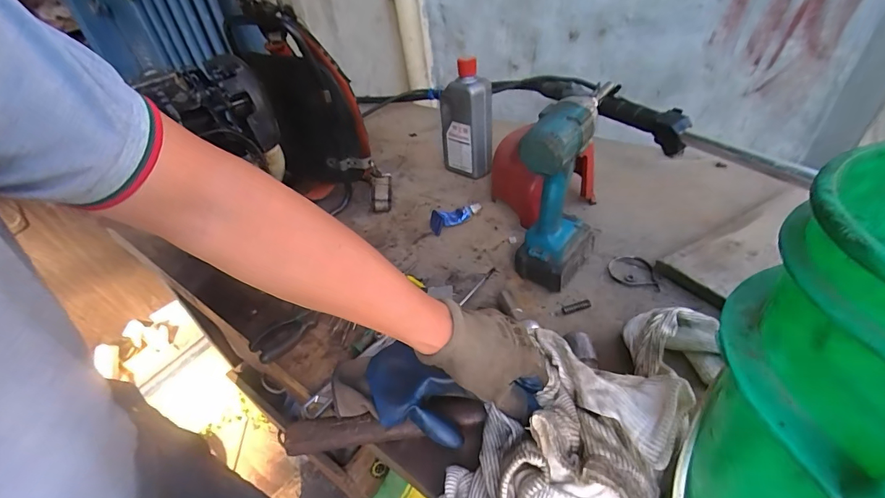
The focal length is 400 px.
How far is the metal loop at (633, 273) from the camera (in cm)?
58.1
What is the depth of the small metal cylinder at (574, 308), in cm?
54.9
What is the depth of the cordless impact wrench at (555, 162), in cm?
53.5
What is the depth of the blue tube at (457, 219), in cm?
71.6
